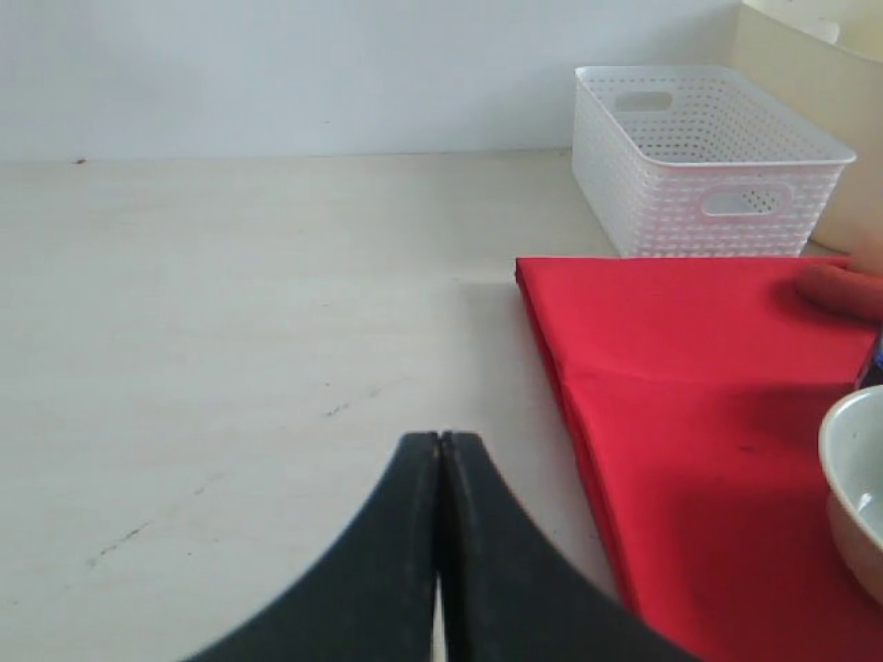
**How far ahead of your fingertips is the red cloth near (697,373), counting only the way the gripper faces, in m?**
0.250 meters

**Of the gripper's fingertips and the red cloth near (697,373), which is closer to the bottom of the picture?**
the gripper's fingertips

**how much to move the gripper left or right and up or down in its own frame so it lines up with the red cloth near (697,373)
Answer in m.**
0.146 meters right, 0.104 meters down

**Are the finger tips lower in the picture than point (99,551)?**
no

